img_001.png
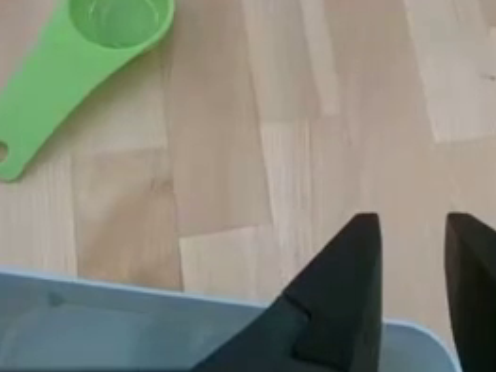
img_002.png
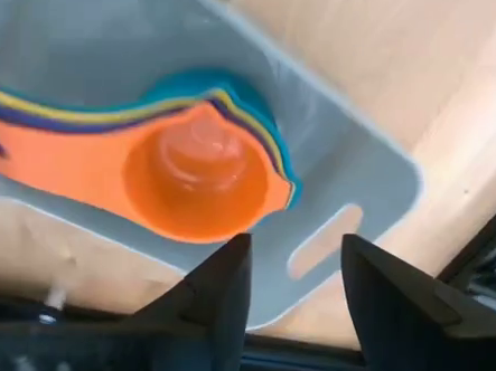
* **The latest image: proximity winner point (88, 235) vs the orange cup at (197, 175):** The orange cup at (197, 175)
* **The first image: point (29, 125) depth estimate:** 31 centimetres
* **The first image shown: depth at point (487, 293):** 8 centimetres
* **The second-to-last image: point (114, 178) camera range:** 32 centimetres
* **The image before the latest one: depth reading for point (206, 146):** 32 centimetres
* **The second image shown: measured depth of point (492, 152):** 24 centimetres
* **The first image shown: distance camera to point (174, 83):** 33 centimetres
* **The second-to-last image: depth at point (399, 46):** 34 centimetres
